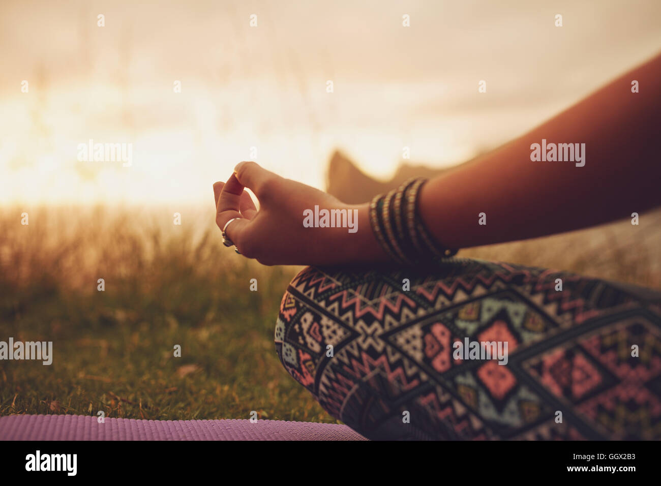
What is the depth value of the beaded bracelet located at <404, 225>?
The depth of the beaded bracelet located at <404, 225> is 0.573 meters.

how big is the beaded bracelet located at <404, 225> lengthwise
At full length, the beaded bracelet located at <404, 225> measures close to 0.064 meters.

